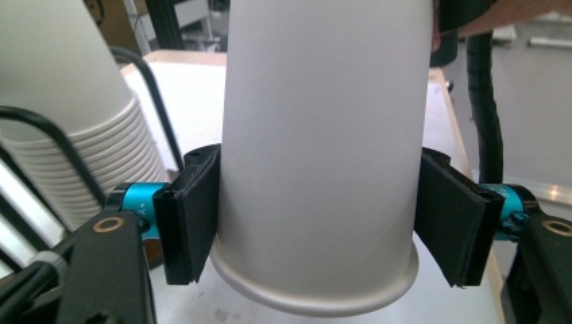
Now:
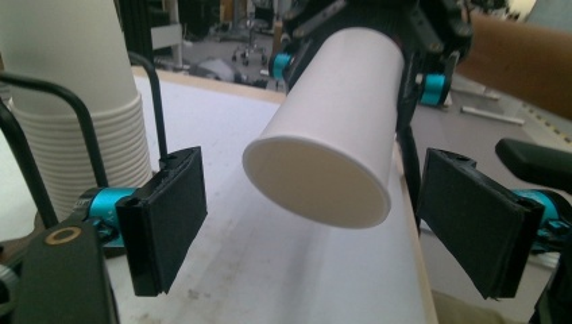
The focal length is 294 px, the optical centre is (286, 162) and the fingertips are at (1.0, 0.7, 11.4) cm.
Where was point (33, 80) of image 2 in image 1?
[4, 108]
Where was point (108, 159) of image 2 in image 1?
[111, 176]
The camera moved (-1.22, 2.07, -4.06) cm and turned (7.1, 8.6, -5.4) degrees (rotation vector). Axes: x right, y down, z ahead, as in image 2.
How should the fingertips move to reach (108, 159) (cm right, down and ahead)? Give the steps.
Match in image 1: (111, 176)
Lens distortion: small
With the camera's turn undone = (111, 176) rotated by (-7.1, -8.6, 5.4) degrees = (40, 196)
Shift in x = 40 - 108 = -68 px
Pixels from centre = 40 - 286 = -246 px
Depth = (focal length * move right - pixels from centre * move ahead) / shift = (294 * (-1.22) - (-246) * (-4.06)) / (-68) = (-358.68 - 998.76) / (-68) = -1357.44 / (-68) = 20.0 cm
Right of the camera = (x - centre x) * depth / focal length = (108 - 286) * 20.0 / 294 = -12.1 cm
Down from the camera = (y - centre y) * depth / focal length = (159 - 162) * 20.0 / 294 = -0.2 cm
From the fingertips = (right, down, depth) - fingertips = (-12.1, -0.2, 20.0) - (1.0, 0.7, 11.4) = (-13.1, -0.9, 8.6) cm
Between the fingers? no
